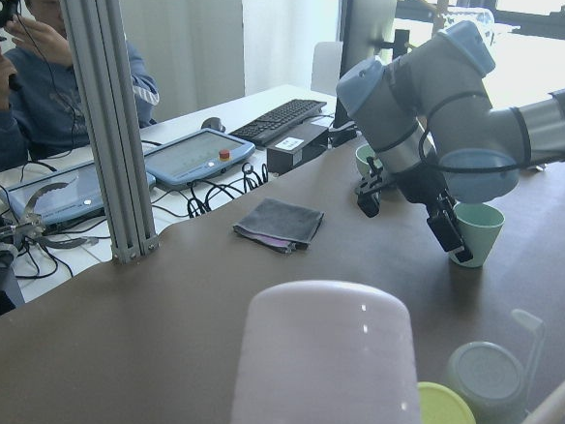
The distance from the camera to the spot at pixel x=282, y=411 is 8.8 cm.
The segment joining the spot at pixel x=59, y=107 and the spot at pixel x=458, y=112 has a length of 120.3 cm.
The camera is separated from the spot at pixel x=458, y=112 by 50.9 cm.
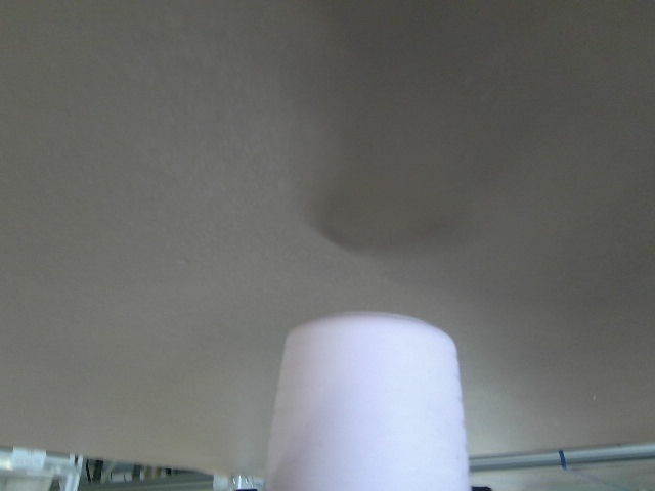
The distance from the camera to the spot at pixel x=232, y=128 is 10.9 cm.
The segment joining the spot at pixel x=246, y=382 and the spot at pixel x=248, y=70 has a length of 30.5 cm.
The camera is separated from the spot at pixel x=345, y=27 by 8.4 cm.
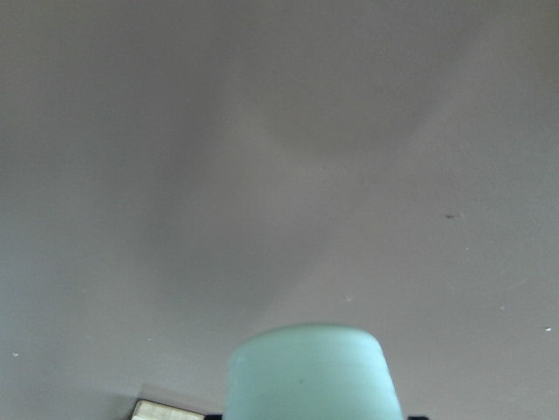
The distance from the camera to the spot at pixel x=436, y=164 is 21.0 cm.
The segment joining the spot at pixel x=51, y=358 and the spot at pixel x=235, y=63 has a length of 34.1 cm.
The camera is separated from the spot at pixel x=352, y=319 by 30.1 cm.
